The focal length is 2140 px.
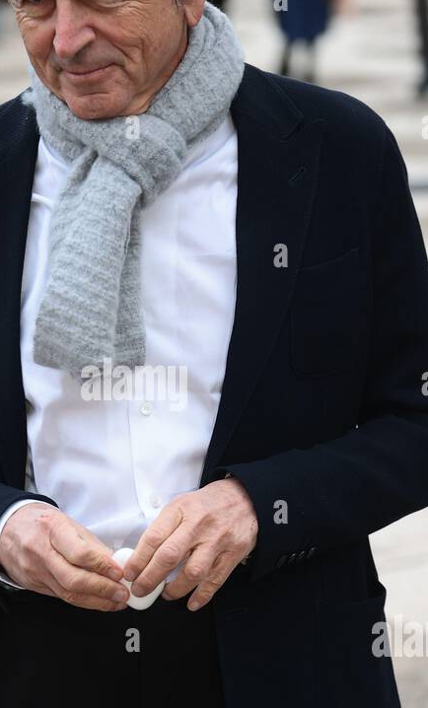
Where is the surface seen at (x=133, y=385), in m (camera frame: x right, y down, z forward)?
(-0.08, 0.03, 2.26)

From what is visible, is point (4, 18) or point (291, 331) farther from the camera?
point (4, 18)

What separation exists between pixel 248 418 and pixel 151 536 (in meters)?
0.21

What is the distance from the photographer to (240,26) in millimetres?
17706

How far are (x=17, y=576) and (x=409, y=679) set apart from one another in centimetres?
266

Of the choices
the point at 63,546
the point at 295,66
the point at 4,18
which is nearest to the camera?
the point at 63,546

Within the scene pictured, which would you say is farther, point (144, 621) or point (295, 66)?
point (295, 66)

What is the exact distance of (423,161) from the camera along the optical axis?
11.3 meters

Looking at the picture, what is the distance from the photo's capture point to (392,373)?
7.66 feet

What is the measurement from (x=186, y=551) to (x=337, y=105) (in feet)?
1.78

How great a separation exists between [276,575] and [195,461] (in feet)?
0.49

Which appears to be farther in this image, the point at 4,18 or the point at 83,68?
the point at 4,18

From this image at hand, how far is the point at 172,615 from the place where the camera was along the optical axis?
2.24 m

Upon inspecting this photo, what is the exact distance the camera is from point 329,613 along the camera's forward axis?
2.30 m

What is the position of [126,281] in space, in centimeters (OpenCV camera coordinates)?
(-9, -8, 224)

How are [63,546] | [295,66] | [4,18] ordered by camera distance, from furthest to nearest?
[4,18] → [295,66] → [63,546]

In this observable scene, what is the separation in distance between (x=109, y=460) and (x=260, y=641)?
249 millimetres

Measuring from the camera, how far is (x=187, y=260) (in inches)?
90.0

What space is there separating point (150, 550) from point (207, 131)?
0.47 metres

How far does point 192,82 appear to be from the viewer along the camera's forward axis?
2.25 meters

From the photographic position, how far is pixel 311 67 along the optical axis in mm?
12976

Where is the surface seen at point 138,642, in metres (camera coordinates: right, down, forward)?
(-0.08, 0.30, 2.24)

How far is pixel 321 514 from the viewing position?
2.22 m
